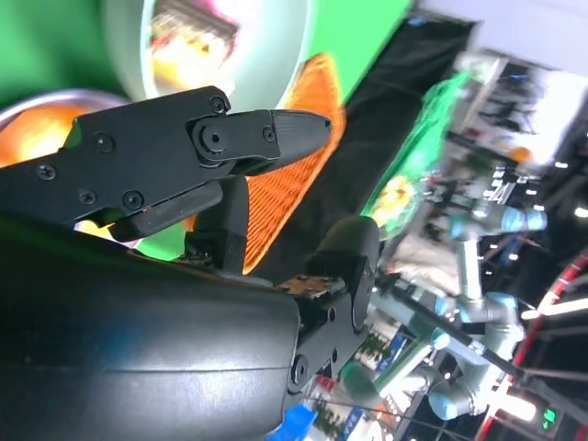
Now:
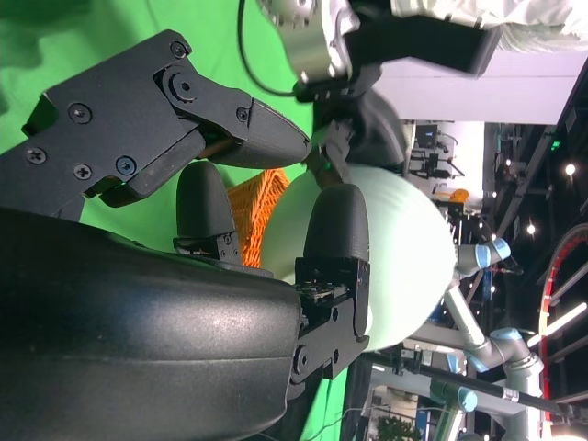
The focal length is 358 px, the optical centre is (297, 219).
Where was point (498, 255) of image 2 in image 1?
[526, 225]
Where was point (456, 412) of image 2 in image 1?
[424, 346]
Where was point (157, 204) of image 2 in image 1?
hidden
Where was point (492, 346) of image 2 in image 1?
[484, 305]
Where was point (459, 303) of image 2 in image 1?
[470, 258]
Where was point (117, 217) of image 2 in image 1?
hidden
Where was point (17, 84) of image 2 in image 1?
out of view
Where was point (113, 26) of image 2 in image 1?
out of view
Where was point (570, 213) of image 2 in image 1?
out of view
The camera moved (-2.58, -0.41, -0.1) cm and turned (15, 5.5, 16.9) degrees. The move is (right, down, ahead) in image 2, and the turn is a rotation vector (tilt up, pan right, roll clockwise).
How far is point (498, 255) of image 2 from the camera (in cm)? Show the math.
Same point in image 1: (526, 225)
Lens distortion: small
Without the rotation = (526, 225) rotated by (-15, -5.5, -16.9) degrees = (489, 256)
Parallax in x = 489 - 498 = -9 px, too small to triangulate
Depth by eye: about 112.8 cm
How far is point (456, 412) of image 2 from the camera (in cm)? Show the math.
Same point in image 1: (424, 346)
Lens distortion: small
Without the rotation = (424, 346) rotated by (-15, -5.5, -16.9) degrees = (448, 412)
Parallax in x = 448 - 456 = -8 px, too small to triangulate
Depth by eye: about 116.7 cm
